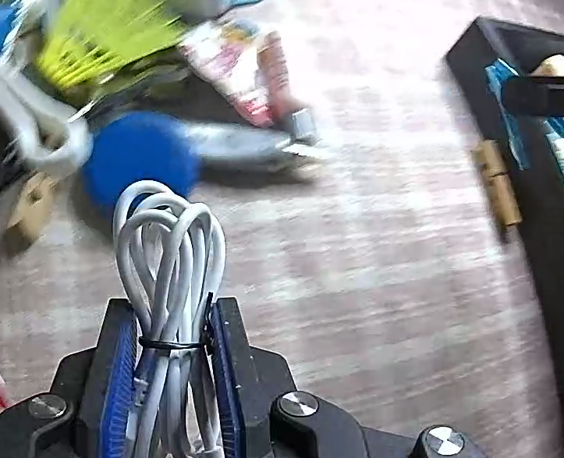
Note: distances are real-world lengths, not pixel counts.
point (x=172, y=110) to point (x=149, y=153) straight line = 38 millimetres
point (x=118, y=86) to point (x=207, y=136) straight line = 49 millimetres
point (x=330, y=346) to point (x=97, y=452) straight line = 162 millimetres
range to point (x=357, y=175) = 261 millimetres
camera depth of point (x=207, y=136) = 223 millimetres
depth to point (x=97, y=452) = 68 millimetres
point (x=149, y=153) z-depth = 201 millimetres
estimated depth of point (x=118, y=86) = 209 millimetres
